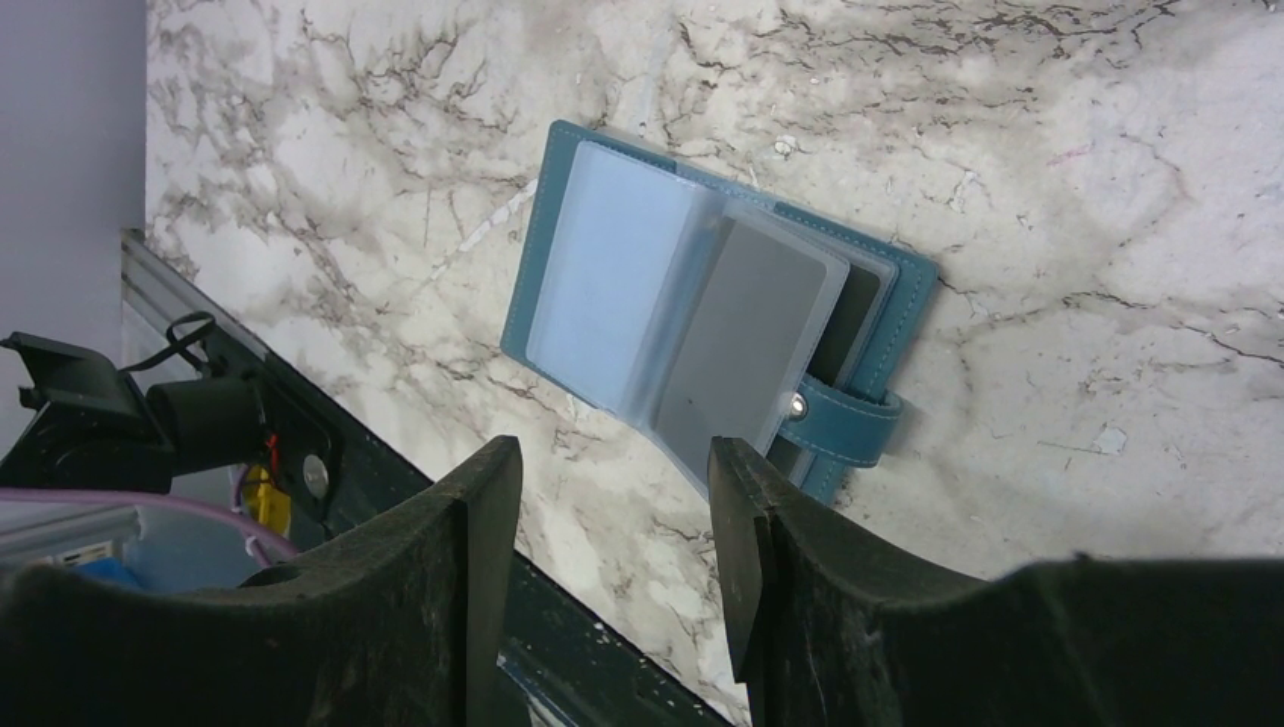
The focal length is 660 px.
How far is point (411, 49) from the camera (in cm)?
32.8
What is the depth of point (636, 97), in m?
0.252
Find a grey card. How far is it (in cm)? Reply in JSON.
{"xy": [759, 333], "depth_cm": 21.1}
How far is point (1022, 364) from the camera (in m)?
0.185
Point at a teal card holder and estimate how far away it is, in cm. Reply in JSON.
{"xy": [551, 197], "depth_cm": 26.5}
